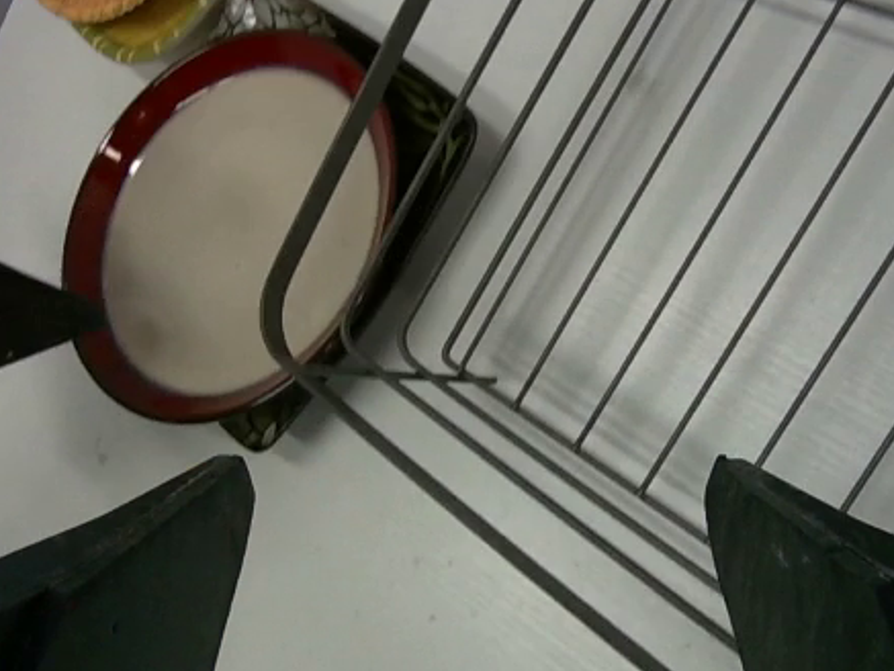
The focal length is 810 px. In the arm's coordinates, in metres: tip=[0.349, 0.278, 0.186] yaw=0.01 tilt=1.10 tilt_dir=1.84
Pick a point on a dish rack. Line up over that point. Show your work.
Dish rack: pixel (688, 293)
Going straight down, the gripper lands at: (694, 491)
Offset right in the picture: about 0.002 m
Offset up in the picture: about 0.077 m
Picture right, in the arm's axes = (cos(yaw), sin(yaw)) = (cos(0.01), sin(0.01)) = (1.000, 0.010)
Picture up, in the arm's axes = (-sin(yaw), cos(yaw)) = (-0.010, 1.000)
Move = offset right * picture right + offset up * picture up = 0.002 * (1.000, 0.010) + 0.077 * (-0.010, 1.000) = (0.001, 0.077) m
Goal = tip + move = (0.349, 0.278) + (0.001, 0.077) = (0.350, 0.355) m
Length of the move = sqrt(0.001^2 + 0.077^2) = 0.077 m
Already lined up (within 0.02 m)? 0.077 >= 0.02, so no
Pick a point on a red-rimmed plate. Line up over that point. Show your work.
Red-rimmed plate: pixel (197, 181)
Going straight down, the gripper lands at: (694, 491)
Offset right in the picture: about -0.242 m
Offset up in the picture: about 0.162 m
Picture right, in the arm's axes = (cos(yaw), sin(yaw)) = (cos(0.01), sin(0.01)) = (1.000, 0.010)
Picture up, in the arm's axes = (-sin(yaw), cos(yaw)) = (-0.010, 1.000)
Move = offset right * picture right + offset up * picture up = -0.242 * (1.000, 0.010) + 0.162 * (-0.010, 1.000) = (-0.244, 0.160) m
Goal = tip + move = (0.349, 0.278) + (-0.244, 0.160) = (0.105, 0.438) m
Length of the move = sqrt((-0.244)^2 + 0.160^2) = 0.292 m
Already lined up (within 0.02 m)? 0.292 >= 0.02, so no
